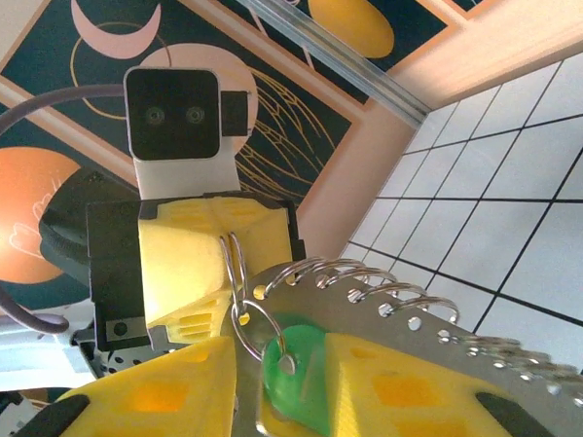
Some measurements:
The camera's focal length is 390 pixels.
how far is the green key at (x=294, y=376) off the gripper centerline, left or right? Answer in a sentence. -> Laterally, the green key at (x=294, y=376) lies away from the gripper tips by 0.4 cm right.
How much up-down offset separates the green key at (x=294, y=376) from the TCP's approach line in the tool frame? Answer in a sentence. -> On the wrist cam picture, the green key at (x=294, y=376) is away from where the fingers aim, vertically, by 0.5 cm down.
